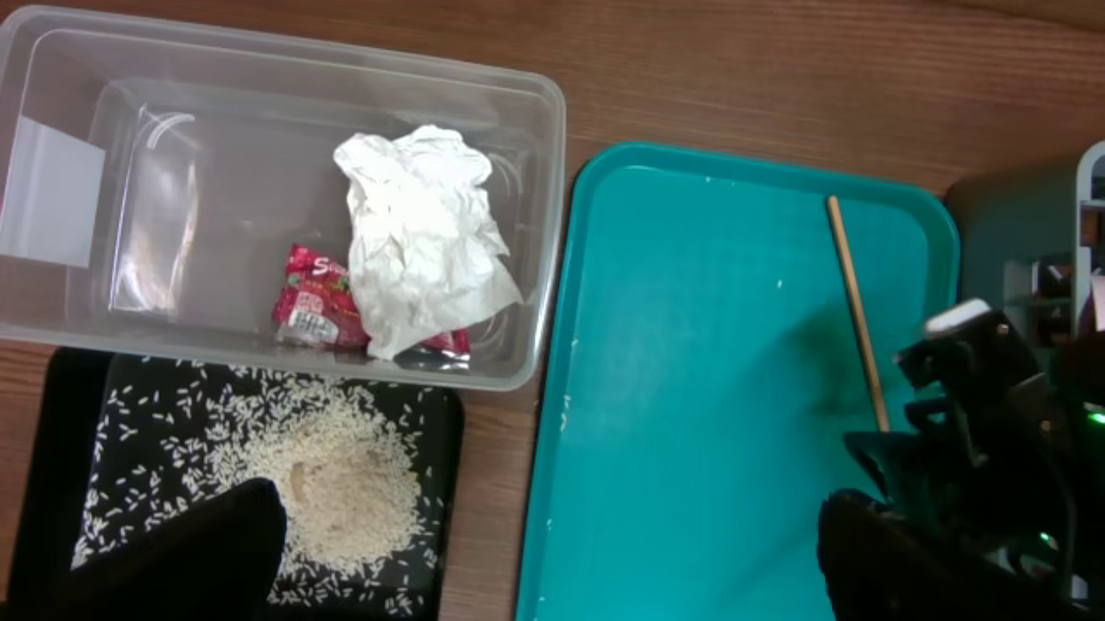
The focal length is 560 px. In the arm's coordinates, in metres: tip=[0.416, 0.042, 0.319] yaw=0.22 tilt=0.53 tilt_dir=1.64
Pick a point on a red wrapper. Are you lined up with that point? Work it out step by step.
Red wrapper: at (316, 316)
Going straight down, the gripper lands at: (514, 387)
Error right in the picture ~ -0.133 m
Error up in the picture ~ 0.049 m
Picture right, in the arm's axes = (cos(yaw), sin(yaw)) = (cos(0.22), sin(0.22)) = (0.976, 0.218)
Picture up, in the arm's axes = (-sin(yaw), cos(yaw)) = (-0.218, 0.976)
Move = error right * picture right + error up * picture up = -0.133 * (0.976, 0.218) + 0.049 * (-0.218, 0.976) = (-0.140, 0.019) m
New position = tip + move = (0.416, 0.042) + (-0.140, 0.019) = (0.276, 0.061) m
Length of the move = sqrt((-0.140)**2 + 0.019**2) = 0.141 m
Lined up (within 0.02 m)? 0.141 >= 0.02, so no
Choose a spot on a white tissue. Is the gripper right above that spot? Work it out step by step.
White tissue: at (432, 283)
Going straight down, the gripper lands at: (514, 387)
Error right in the picture ~ -0.056 m
Error up in the picture ~ 0.071 m
Picture right, in the arm's axes = (cos(yaw), sin(yaw)) = (cos(0.22), sin(0.22)) = (0.976, 0.218)
Picture up, in the arm's axes = (-sin(yaw), cos(yaw)) = (-0.218, 0.976)
Move = error right * picture right + error up * picture up = -0.056 * (0.976, 0.218) + 0.071 * (-0.218, 0.976) = (-0.070, 0.057) m
New position = tip + move = (0.416, 0.042) + (-0.070, 0.057) = (0.346, 0.099) m
Length of the move = sqrt((-0.070)**2 + 0.057**2) = 0.090 m
Lined up (within 0.02 m)? 0.090 >= 0.02, so no
